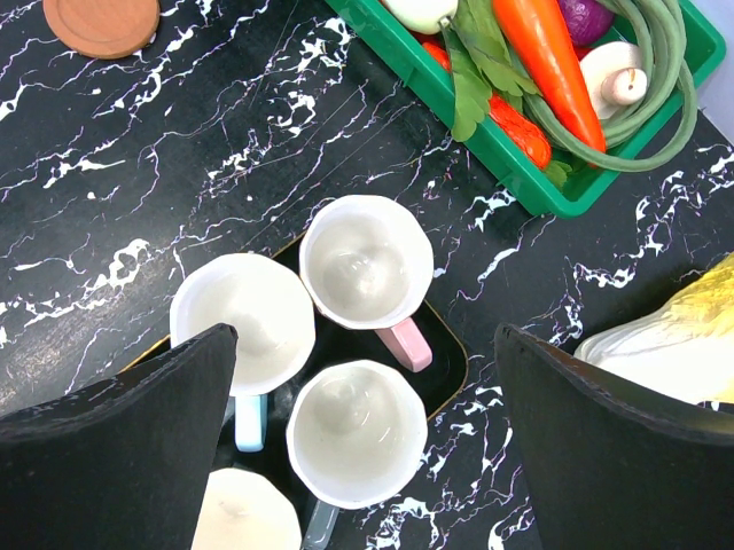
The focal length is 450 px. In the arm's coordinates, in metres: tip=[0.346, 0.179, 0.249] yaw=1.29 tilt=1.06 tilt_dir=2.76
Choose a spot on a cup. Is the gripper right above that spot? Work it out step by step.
Cup: pixel (365, 254)
Where the gripper would land: (324, 353)
Offset right in the image: about 0.020 m
Offset up in the image: about 0.062 m
Image right, in the arm's axes = (cos(yaw), sin(yaw)) = (cos(1.29), sin(1.29)) = (0.277, 0.961)
Image up, in the arm's axes = (-sin(yaw), cos(yaw)) = (-0.961, 0.277)
Move = offset right * image right + offset up * image up = 0.020 * (0.277, 0.961) + 0.062 * (-0.961, 0.277) = (-0.054, 0.036) m
New position = tip + move = (0.346, 0.179) + (-0.054, 0.036) = (0.292, 0.215) m
Distance to move = sqrt((-0.054)^2 + 0.036^2) = 0.065 m
Lined up (within 0.02 m)? 0.065 >= 0.02, so no
